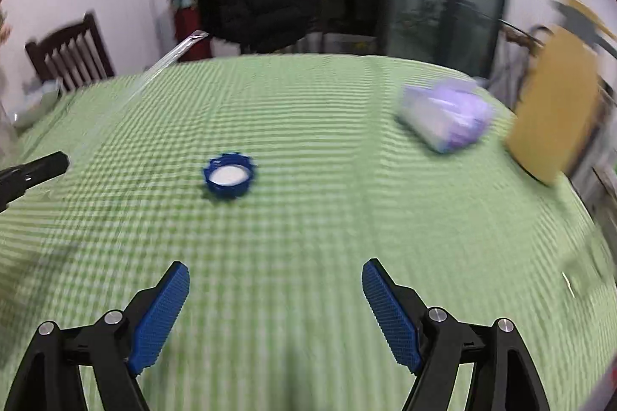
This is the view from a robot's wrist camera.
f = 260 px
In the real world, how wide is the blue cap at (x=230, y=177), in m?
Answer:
0.051 m.
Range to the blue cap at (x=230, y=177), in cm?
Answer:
26.2 cm.
